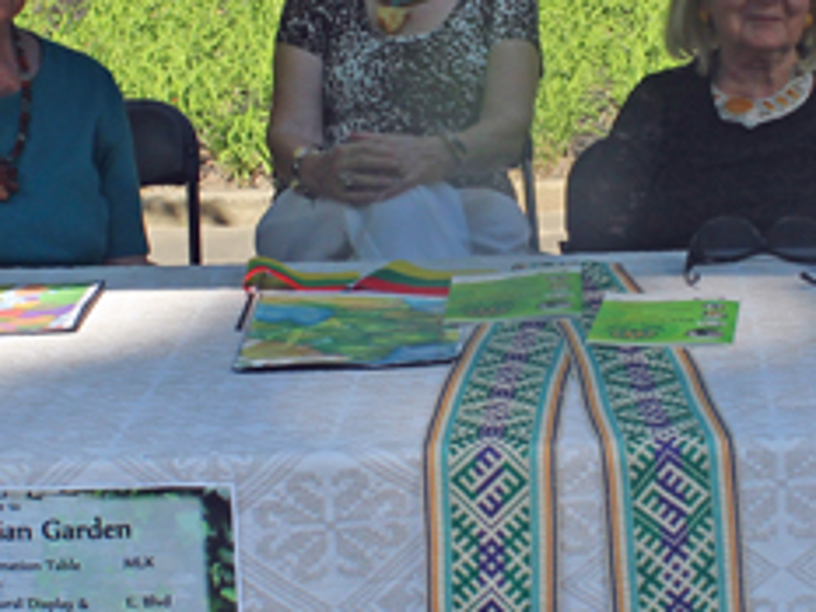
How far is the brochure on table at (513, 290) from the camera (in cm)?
199.7
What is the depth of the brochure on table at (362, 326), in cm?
182.2
